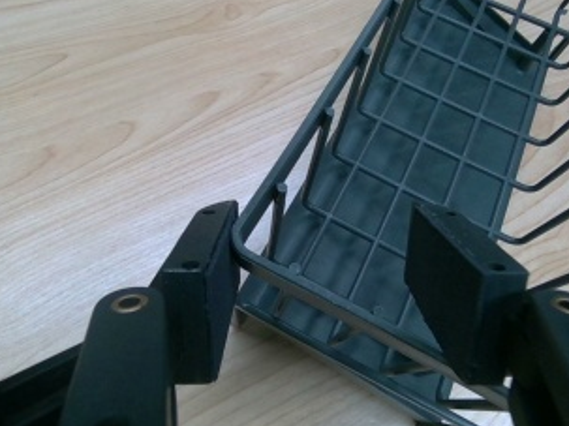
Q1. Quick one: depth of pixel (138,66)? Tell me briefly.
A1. From where the picture was taken, pixel (138,66) is about 238 mm away.

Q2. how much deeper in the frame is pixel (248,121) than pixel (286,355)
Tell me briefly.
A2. Behind pixel (286,355), at a greater camera distance, sits pixel (248,121), by 50 mm.

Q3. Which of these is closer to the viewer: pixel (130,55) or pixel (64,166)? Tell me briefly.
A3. Of pixel (130,55) and pixel (64,166), the shallower in depth is pixel (64,166).

